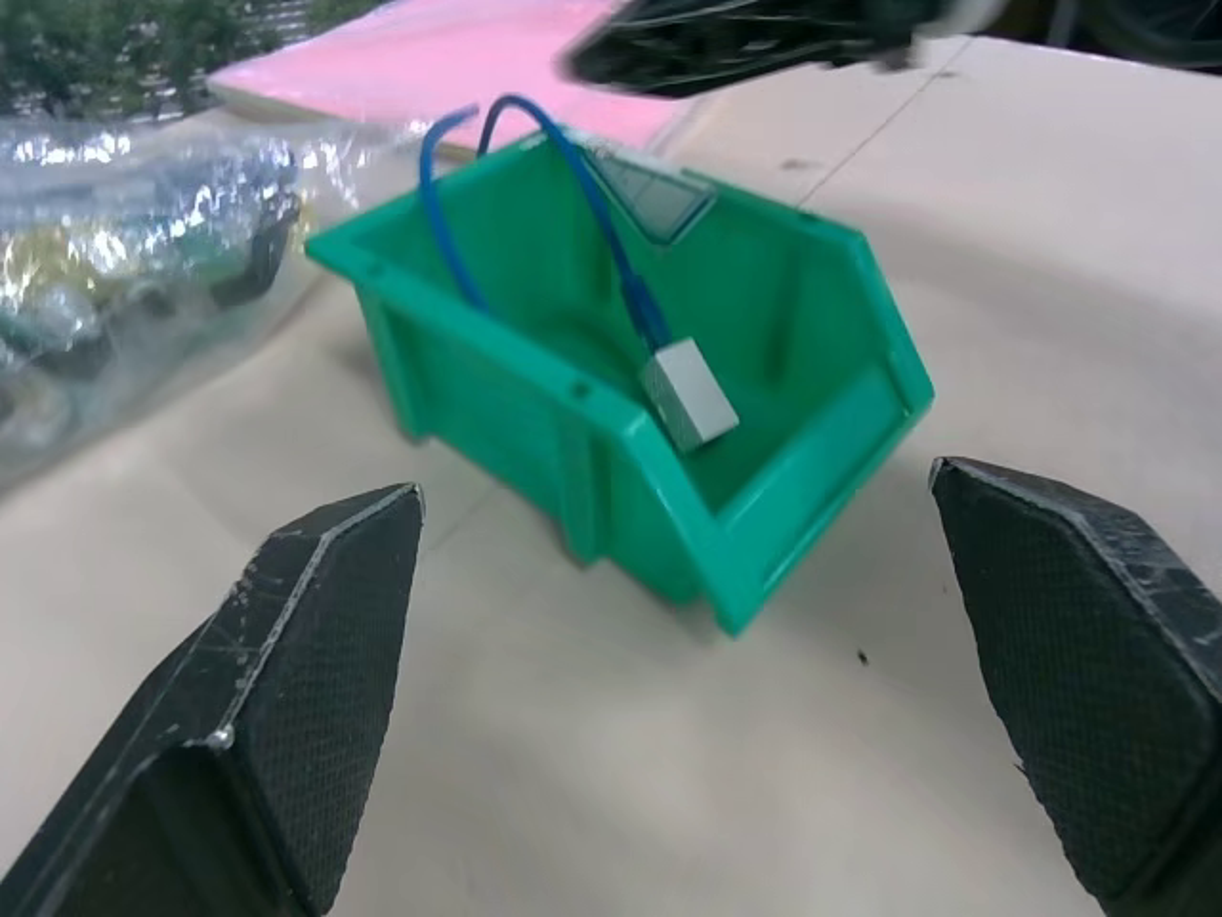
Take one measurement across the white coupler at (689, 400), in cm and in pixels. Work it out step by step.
Real size ~ 3.3 cm
Endpoints: (660, 348), (711, 440)
Size in the image = sqrt((711 - 660)**2 + (440 - 348)**2) = 105 px
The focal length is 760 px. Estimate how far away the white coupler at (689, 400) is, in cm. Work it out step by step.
Distance from the camera = focal length * real size / size in the image = 760 * 3.3 / 105 = 23.9 cm
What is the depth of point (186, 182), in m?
0.259
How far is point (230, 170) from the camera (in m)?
0.268
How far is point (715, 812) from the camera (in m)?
0.176
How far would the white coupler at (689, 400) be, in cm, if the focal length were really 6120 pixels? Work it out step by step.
Distance from the camera = focal length * real size / size in the image = 6120 * 3.3 / 105 = 192.3 cm
